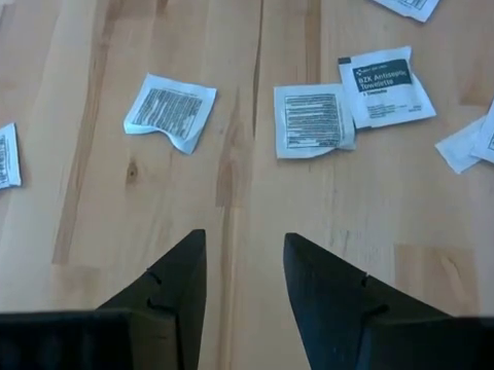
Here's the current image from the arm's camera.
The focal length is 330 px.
Prompt: how much sideways and how much vertical for the gripper to target the packet at [387, 97]
Response: Right by 0.102 m, up by 0.037 m

Prompt: Would the hand remain short of the packet at [387, 97] following a 0.05 m forward move along its axis? (Y/N)
Response: Y

